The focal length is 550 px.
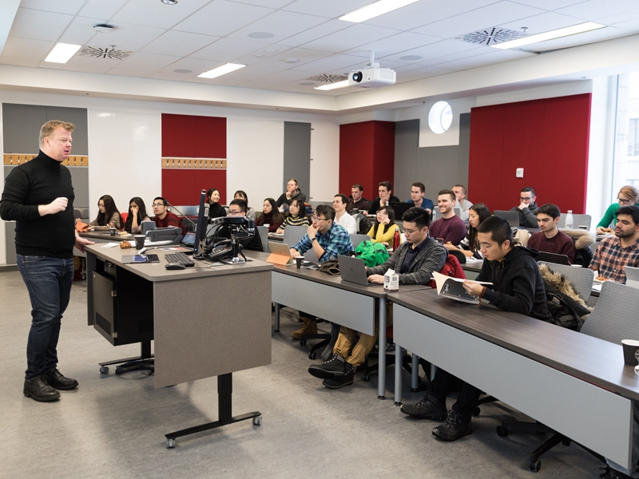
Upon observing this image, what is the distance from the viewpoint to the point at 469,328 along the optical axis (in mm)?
2858

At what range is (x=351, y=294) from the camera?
390cm

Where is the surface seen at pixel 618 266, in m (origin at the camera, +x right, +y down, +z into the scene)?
(2.37, 0.21, 4.34)

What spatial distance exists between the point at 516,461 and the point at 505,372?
67 cm

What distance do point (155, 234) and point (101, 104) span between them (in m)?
6.50

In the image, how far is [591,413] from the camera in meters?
2.16

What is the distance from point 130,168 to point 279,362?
672 centimetres

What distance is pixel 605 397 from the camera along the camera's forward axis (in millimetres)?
2089

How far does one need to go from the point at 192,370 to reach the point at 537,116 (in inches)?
282

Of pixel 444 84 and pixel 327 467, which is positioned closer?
pixel 327 467

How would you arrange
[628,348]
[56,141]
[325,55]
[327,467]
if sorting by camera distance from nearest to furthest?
[628,348] → [327,467] → [56,141] → [325,55]

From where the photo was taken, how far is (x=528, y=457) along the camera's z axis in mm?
3022

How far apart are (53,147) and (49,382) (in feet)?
5.48

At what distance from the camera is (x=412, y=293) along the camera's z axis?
3.70 metres

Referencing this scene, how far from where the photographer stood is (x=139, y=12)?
220 inches

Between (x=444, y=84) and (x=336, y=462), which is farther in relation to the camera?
(x=444, y=84)

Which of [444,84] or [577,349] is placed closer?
[577,349]

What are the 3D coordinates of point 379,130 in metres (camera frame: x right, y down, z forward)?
(1.29, -2.33, 11.68)

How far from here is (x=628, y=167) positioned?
799 cm

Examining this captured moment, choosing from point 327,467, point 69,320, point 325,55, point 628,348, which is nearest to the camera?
point 628,348

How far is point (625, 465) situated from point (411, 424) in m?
1.54

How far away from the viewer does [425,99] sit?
9.48m

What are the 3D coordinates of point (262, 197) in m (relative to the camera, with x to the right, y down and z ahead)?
(-1.21, -0.89, 11.52)
